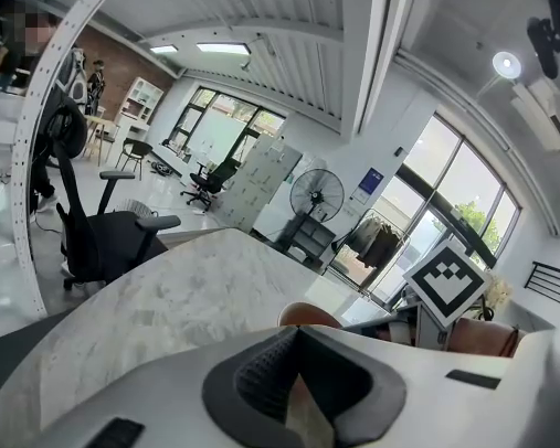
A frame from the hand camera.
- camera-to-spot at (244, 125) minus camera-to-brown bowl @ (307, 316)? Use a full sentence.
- Along the optical axis, the spot at (244, 125) is offset behind the brown bowl @ (307, 316) by 3.66 meters.
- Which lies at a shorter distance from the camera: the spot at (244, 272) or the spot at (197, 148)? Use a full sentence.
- Of the spot at (244, 272) and the spot at (197, 148), the camera is closer to the spot at (244, 272).
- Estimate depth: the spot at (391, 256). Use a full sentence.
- The distance between the lens and the spot at (391, 256) is 2.71 meters.
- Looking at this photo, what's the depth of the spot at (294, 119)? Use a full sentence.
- By my estimate, the spot at (294, 119) is 3.25 meters from the camera.
